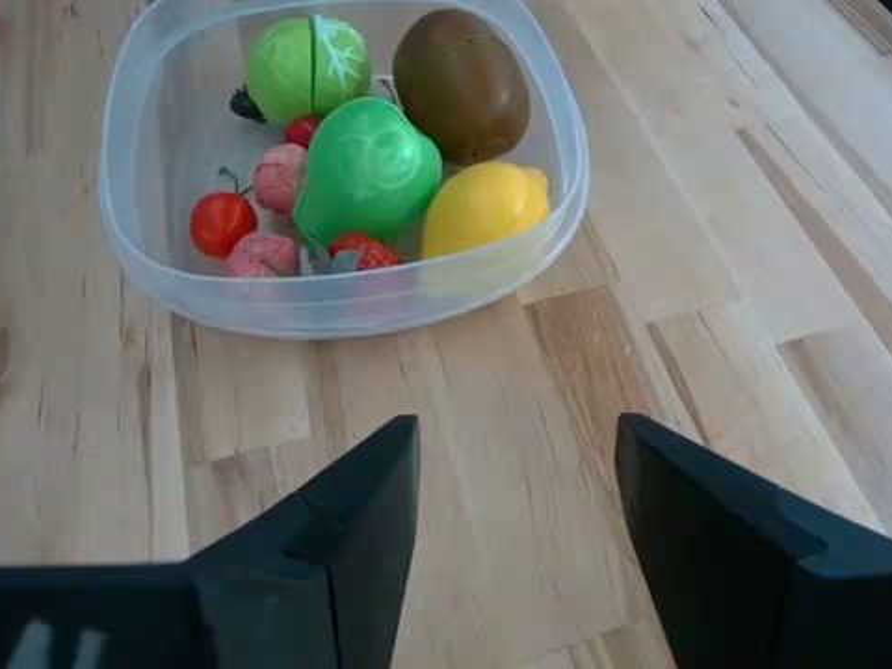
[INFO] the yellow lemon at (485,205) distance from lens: 20.7cm
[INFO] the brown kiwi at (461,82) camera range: 22.7cm
